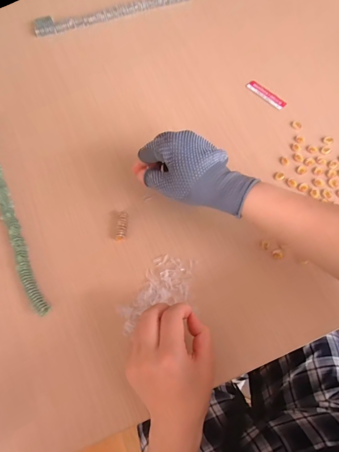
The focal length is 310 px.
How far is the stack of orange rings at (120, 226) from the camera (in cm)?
40.9
